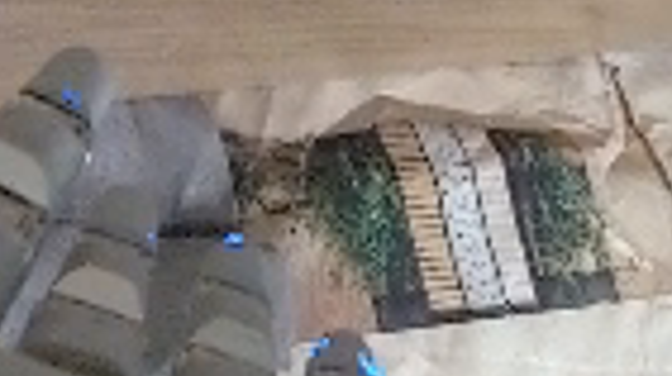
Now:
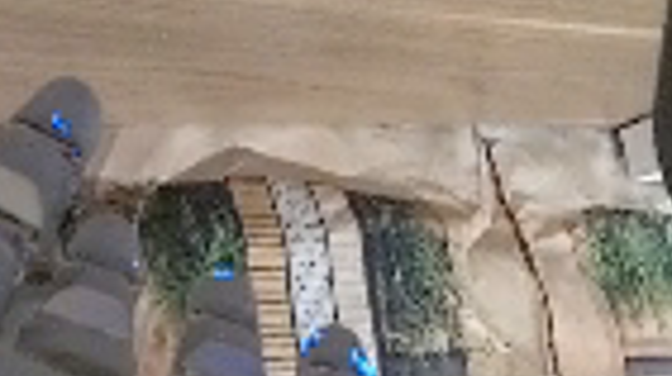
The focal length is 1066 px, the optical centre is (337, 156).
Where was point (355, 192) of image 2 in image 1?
[493, 129]
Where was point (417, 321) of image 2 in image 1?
[564, 245]
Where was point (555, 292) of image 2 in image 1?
out of view
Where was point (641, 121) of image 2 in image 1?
out of view
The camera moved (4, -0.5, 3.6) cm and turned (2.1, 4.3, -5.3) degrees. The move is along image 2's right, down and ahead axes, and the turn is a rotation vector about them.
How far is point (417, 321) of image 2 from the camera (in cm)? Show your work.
Match in image 1: (564, 245)
Lens distortion: small, but non-square pixels can throw off triangulation
Estimated depth: about 68.0 cm
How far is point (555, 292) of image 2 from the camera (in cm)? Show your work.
Match in image 1: out of view, so can't triangulate
Estimated depth: about 76.5 cm
